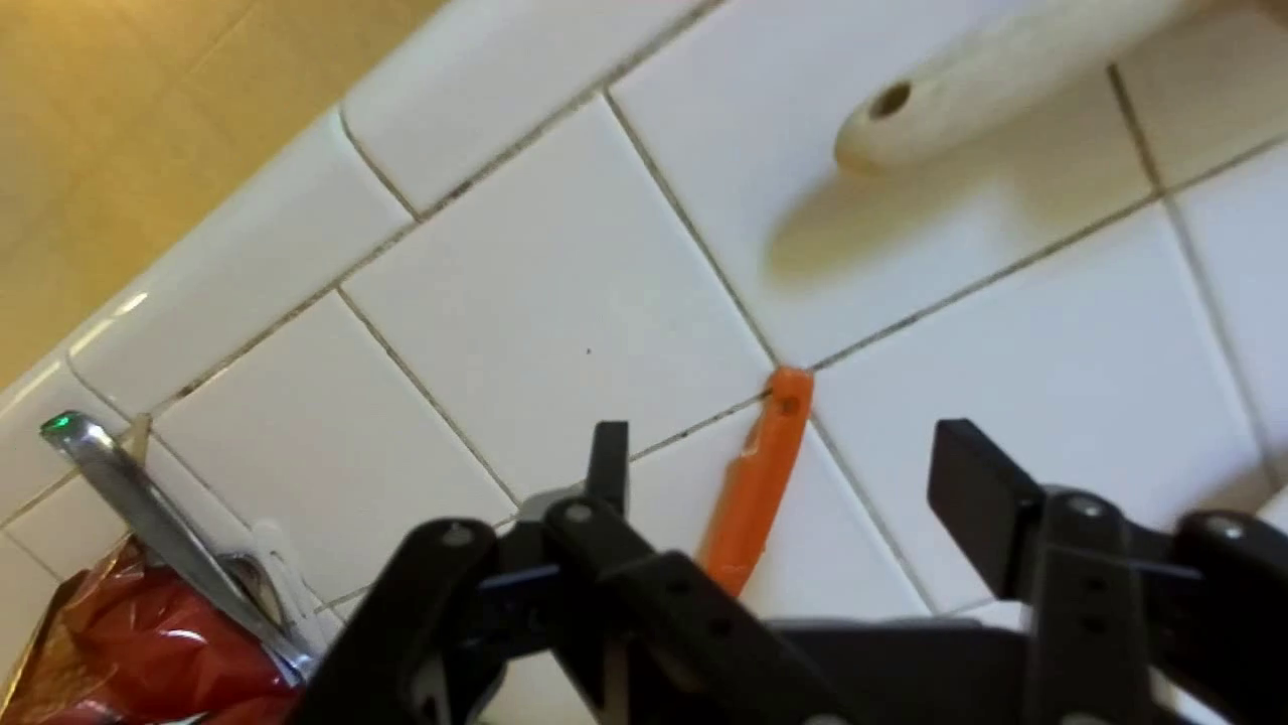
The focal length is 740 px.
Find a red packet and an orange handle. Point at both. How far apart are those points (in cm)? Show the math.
Red packet: pixel (172, 638), depth ≈ 30.3 cm
Orange handle: pixel (758, 487), depth ≈ 24.7 cm
Gap across the image ≈ 24.3 cm
Depth gap = 30.3 − 24.7 = 5.6 cm
Total distance = √(gap across the image² + depth gap²) = √(24.3² + 5.6²) = 24.9 cm
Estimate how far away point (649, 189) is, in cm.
21.4
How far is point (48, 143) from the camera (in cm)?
144.1
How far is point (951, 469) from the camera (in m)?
0.154
